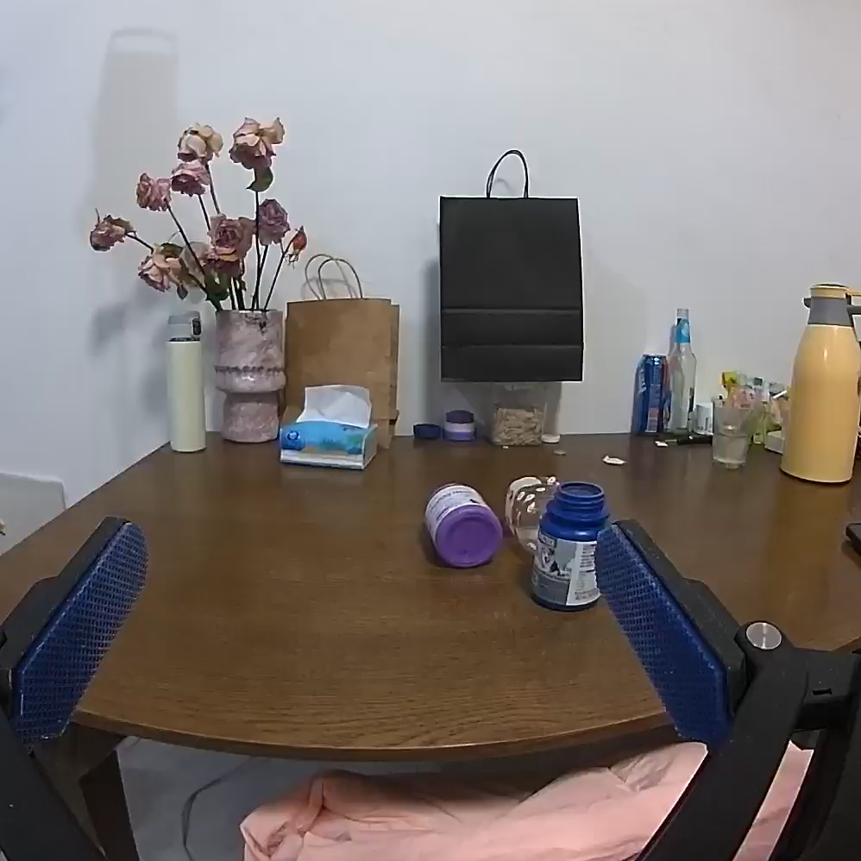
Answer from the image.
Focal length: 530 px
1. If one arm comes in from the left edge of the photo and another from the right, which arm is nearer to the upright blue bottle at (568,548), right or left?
right
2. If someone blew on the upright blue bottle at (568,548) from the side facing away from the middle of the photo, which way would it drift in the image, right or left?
left
